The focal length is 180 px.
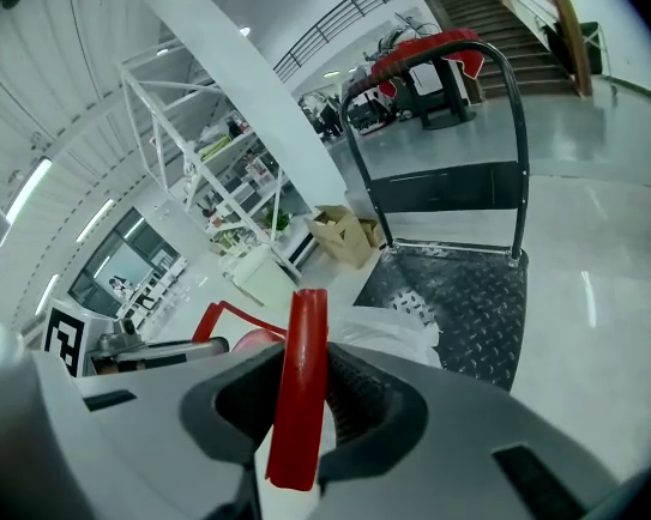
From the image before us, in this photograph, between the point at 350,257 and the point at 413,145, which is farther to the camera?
the point at 413,145

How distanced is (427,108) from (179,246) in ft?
20.738

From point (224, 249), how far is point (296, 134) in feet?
7.242

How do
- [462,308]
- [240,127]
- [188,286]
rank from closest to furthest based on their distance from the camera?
1. [462,308]
2. [240,127]
3. [188,286]

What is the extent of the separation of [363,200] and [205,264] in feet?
12.497

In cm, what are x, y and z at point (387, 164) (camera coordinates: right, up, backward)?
(53.4, 79.4, -138.7)

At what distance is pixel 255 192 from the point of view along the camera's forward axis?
1.146 meters

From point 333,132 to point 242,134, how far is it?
427.4 cm

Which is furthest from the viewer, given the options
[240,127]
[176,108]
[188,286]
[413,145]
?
[188,286]

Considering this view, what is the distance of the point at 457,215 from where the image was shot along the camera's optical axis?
94.5 cm

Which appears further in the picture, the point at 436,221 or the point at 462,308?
the point at 436,221

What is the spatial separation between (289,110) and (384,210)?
34.49 inches

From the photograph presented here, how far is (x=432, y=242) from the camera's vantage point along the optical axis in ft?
2.387

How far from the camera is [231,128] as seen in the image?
104.1cm

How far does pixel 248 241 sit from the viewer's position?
196.7cm

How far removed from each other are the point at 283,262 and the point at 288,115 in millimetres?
973

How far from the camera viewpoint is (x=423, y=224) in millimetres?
1082

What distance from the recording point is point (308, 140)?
1031mm

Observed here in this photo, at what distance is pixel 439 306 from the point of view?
0.557 meters

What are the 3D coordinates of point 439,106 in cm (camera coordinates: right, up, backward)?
(145.9, 188.1, -165.0)

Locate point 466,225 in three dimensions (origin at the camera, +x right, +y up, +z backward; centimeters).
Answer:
(79.7, 18.5, -88.2)

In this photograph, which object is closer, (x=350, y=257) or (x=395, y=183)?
(x=395, y=183)

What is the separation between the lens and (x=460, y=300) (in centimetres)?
52.6
